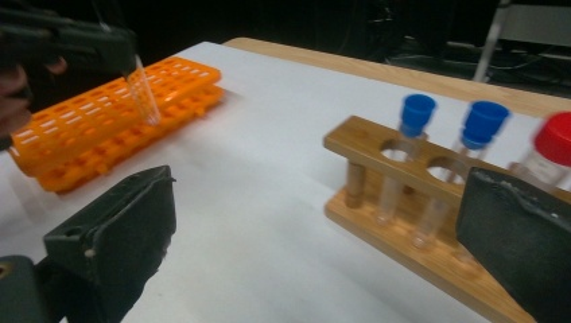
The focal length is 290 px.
How far is the red-capped tube @ column 558, row 140 from me, looking through this camera? No need to be exact. 4 inches.
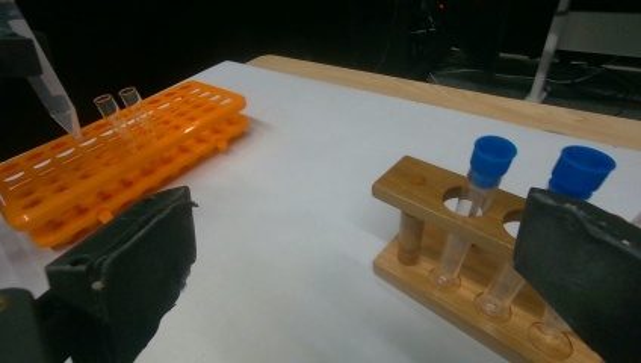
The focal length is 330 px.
How far is the orange rack @ column 136, row 142 from me, looking through this camera? No need to be exact. 13 inches.
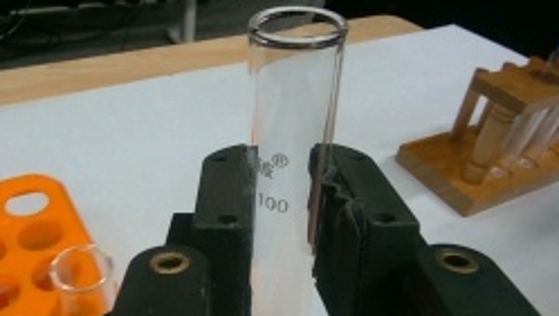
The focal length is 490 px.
How far is point column 124, row 72 from me, looking through this camera? No need to be exact. 18 inches.
